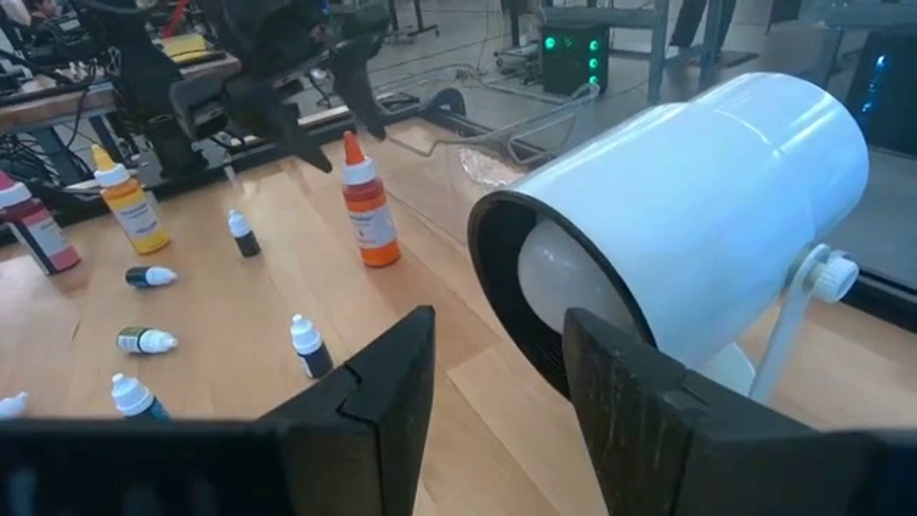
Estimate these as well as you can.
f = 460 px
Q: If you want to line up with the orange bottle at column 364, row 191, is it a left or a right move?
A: Easy: left.
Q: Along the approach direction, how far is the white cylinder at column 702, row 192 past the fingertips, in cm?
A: It's 6.0 centimetres.
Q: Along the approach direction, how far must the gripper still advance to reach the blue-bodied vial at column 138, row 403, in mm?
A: It's 130 millimetres.
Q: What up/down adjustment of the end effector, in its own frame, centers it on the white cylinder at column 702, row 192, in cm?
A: The up/down offset of the white cylinder at column 702, row 192 from the tool axis, in the gripper's frame, is 2.1 centimetres up.
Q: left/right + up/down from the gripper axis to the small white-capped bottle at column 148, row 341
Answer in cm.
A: To line the gripper up with the small white-capped bottle at column 148, row 341 in its own frame, it should move 24.5 centimetres left and 12.6 centimetres down.
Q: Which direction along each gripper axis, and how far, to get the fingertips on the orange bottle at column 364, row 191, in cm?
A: Measured from the fingertips in the tool frame, the orange bottle at column 364, row 191 lies 8.6 centimetres left, 2.7 centimetres down and 27.9 centimetres forward.
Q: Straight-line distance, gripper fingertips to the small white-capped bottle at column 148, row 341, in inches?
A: roughly 13.6 inches
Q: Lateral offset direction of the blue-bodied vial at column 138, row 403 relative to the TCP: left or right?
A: Left for the blue-bodied vial at column 138, row 403.
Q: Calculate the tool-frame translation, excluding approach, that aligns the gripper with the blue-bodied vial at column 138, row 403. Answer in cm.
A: In the gripper's own frame, pointing the fingers straight at the blue-bodied vial at column 138, row 403 calls for a shift of 20.1 centimetres left and 12.2 centimetres down.
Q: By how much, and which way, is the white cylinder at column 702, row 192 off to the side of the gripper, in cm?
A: Roughly 7.4 centimetres right for the white cylinder at column 702, row 192.
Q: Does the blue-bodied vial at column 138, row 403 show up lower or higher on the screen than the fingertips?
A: In the photo, the blue-bodied vial at column 138, row 403 appears lower than the fingertips.
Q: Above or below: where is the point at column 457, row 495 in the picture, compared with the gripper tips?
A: In the picture, the point at column 457, row 495 is below the gripper tips.
